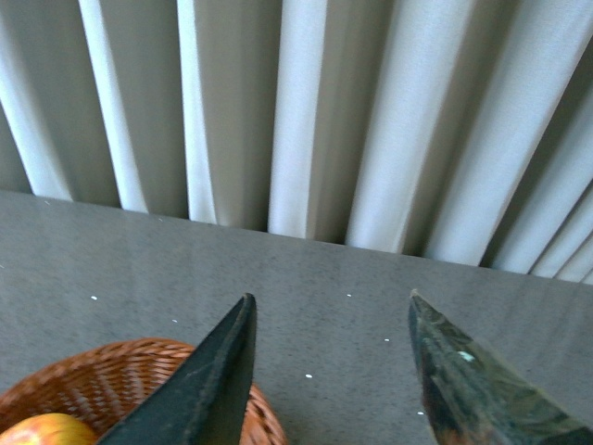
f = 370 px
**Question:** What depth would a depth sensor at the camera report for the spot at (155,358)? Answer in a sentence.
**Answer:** I'd say 315 millimeters.

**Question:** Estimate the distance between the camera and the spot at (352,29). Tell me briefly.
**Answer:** Around 421 millimeters.

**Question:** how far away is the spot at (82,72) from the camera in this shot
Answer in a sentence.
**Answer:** It's 535 millimeters away.

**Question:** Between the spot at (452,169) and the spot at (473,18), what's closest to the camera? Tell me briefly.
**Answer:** Going with the spot at (473,18).

